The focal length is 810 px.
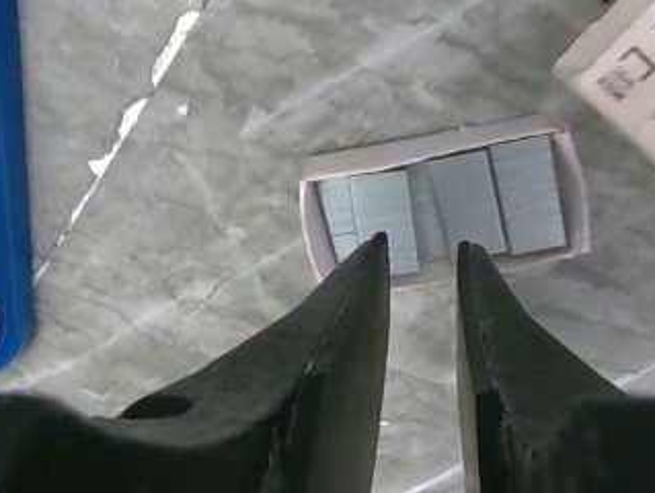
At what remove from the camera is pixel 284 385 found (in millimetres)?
86

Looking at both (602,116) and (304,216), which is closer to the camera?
(602,116)

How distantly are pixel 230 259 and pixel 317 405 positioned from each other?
0.120 meters

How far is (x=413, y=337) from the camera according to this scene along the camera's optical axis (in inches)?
7.97

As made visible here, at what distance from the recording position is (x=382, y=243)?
0.501 feet

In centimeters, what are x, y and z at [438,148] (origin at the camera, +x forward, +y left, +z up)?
(17.1, -2.4, 2.1)

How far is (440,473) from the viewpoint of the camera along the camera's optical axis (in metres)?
0.223

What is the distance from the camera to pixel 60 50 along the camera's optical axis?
177mm

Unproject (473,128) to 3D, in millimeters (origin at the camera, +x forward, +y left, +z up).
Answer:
(174, -32, 26)

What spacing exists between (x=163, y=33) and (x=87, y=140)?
0.031 m

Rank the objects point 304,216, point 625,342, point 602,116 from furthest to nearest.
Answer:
point 625,342
point 304,216
point 602,116

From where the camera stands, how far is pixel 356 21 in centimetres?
16.6

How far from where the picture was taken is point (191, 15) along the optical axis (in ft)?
0.556

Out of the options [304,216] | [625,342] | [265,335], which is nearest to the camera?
[265,335]

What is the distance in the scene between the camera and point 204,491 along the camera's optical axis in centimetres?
5.0

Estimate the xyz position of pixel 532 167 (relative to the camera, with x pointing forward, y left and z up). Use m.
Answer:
(0.167, -0.043, 0.017)

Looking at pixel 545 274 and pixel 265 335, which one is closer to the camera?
pixel 265 335

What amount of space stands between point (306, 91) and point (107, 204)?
0.054m

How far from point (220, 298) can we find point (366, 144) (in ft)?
0.177

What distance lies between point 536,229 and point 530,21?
44 millimetres

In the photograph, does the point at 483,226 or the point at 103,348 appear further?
the point at 103,348

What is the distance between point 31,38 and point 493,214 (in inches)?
4.09

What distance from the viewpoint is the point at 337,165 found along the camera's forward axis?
0.565 feet
